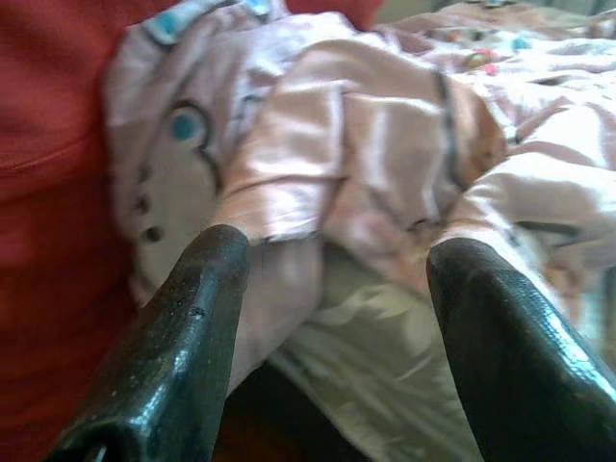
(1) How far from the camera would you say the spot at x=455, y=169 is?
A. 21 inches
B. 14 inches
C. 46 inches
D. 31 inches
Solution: B.
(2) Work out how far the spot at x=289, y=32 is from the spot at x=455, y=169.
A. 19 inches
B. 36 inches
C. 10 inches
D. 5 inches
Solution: C.
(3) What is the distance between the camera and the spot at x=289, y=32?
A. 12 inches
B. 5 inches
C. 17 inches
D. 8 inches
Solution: C.
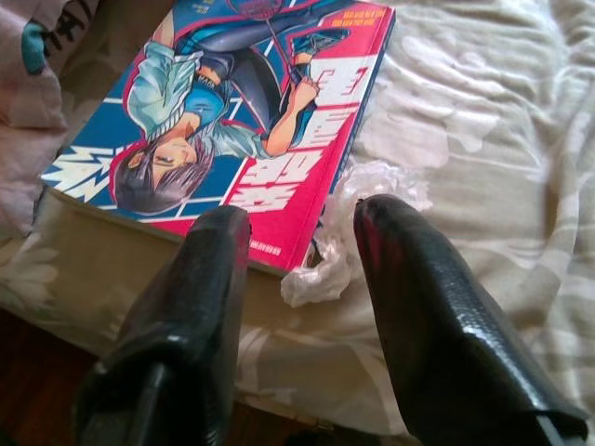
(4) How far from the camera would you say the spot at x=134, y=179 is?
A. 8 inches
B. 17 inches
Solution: A.
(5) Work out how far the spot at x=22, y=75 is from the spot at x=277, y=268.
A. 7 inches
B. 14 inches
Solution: A.
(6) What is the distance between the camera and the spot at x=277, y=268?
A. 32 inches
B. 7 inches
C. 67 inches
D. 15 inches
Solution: B.
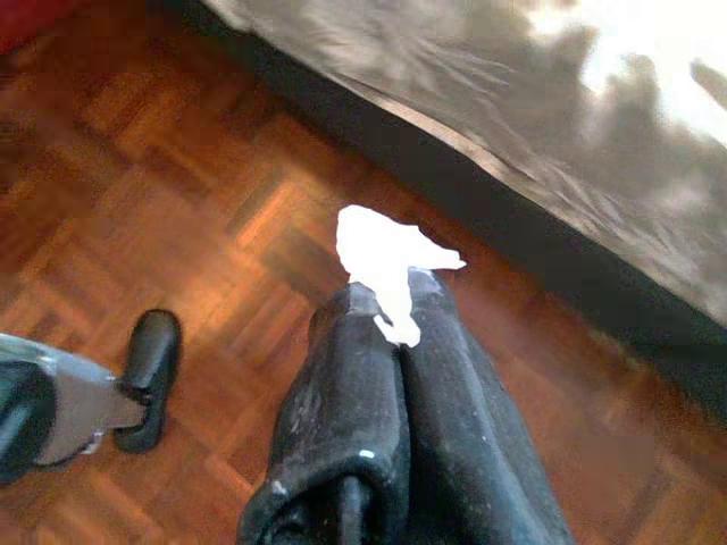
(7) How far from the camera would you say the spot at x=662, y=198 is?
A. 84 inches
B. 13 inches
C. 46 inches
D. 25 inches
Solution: B.
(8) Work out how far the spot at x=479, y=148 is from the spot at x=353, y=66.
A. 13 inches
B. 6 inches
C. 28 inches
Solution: B.
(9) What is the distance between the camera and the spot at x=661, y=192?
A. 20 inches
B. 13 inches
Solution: B.
